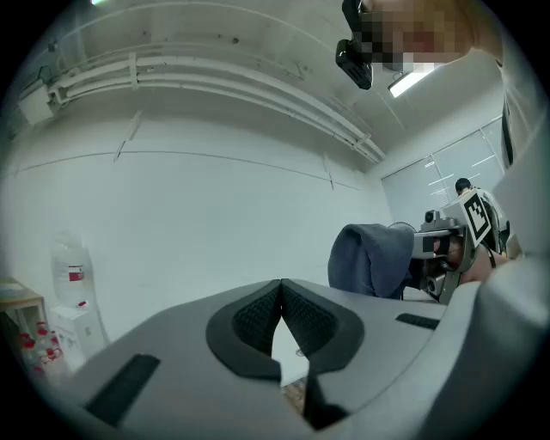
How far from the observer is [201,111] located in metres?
1.159

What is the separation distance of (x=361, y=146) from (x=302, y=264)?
2.107m

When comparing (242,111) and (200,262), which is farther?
(242,111)

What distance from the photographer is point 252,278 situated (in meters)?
0.962

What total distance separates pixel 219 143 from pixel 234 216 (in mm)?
791

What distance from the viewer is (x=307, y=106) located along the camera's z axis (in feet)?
4.025

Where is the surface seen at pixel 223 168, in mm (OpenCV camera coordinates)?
(-489, -457, 1109)

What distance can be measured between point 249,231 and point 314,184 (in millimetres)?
1037

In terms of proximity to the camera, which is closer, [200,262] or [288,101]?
[200,262]

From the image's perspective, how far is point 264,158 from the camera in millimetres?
1343

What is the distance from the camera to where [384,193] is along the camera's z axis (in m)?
2.097

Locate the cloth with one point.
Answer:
(374, 259)

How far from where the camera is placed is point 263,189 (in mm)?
1233

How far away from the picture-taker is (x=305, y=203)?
1420 mm

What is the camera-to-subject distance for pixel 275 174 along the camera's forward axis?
135.5cm

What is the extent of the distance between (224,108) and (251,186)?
3.928 feet

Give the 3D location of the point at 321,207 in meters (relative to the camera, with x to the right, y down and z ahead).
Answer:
(0.558, -0.120, 1.523)

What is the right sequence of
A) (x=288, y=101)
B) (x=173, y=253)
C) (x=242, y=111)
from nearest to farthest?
(x=173, y=253) < (x=288, y=101) < (x=242, y=111)
